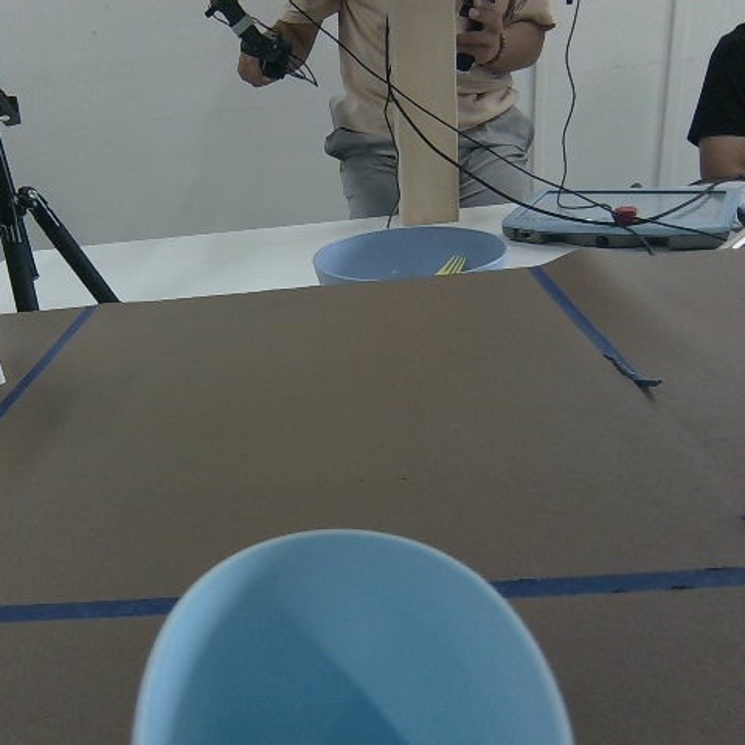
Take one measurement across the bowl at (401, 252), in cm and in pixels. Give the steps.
Real span ≈ 19.8 cm
Edges: (313, 260), (505, 245)
Span in the image = sqrt((505 - 313)^2 + (260 - 245)^2) = 193 px
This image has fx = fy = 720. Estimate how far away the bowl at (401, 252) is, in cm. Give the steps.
Depth = focal length * real span / span in the image = 720 * 19.8 / 193 = 73.9 cm
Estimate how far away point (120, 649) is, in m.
0.277
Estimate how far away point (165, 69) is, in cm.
229.7
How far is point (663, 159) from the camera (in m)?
2.411
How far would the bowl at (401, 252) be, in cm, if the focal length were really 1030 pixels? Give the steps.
Depth = focal length * real span / span in the image = 1030 * 19.8 / 193 = 105.7 cm
